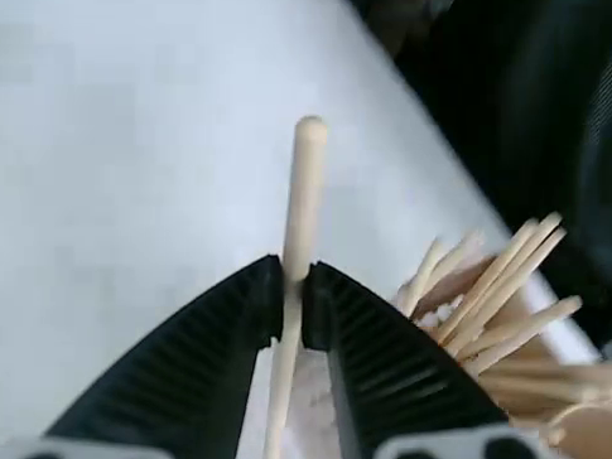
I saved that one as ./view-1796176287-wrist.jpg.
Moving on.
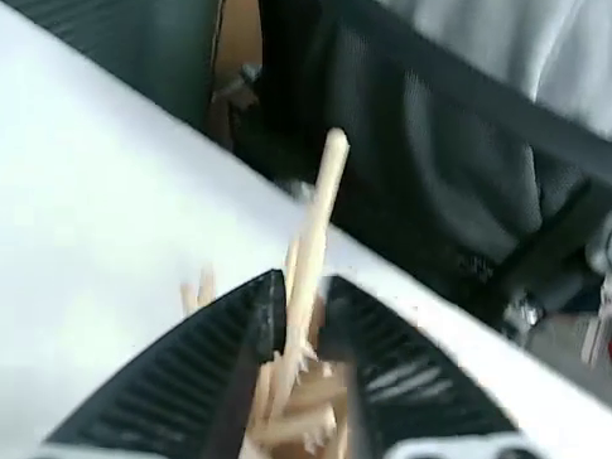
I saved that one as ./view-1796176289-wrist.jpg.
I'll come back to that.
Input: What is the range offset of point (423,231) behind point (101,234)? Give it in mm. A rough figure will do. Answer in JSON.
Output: {"estimate_mm": 146}
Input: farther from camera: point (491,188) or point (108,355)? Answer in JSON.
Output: {"estimate": "point (491,188)"}
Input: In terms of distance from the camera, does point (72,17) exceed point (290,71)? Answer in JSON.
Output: {"estimate": true}
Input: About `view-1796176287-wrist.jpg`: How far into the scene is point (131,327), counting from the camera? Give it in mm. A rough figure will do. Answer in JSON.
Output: {"estimate_mm": 359}
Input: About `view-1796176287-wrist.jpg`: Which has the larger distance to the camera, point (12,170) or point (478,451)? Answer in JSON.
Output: {"estimate": "point (12,170)"}
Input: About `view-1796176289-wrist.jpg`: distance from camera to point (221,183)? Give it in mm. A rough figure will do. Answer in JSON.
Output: {"estimate_mm": 519}
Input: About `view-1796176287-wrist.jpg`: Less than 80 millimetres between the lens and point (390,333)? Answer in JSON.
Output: {"estimate": false}
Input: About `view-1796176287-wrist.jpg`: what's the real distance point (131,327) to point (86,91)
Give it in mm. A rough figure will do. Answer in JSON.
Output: {"estimate_mm": 184}
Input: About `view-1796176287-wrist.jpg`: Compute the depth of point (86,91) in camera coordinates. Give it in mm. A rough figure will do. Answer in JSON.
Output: {"estimate_mm": 424}
